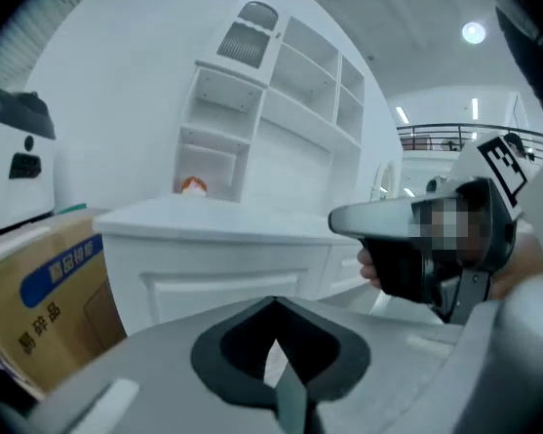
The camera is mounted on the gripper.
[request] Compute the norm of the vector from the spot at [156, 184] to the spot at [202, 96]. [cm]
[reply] About 48.1cm apart.
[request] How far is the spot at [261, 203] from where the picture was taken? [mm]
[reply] The camera is 815mm from the spot at [261, 203].
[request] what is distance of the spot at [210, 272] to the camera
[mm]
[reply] Its depth is about 188mm.
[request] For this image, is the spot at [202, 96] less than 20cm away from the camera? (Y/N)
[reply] N
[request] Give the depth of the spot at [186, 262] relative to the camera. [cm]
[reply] Its depth is about 17.0cm.
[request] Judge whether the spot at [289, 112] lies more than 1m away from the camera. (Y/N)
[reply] N
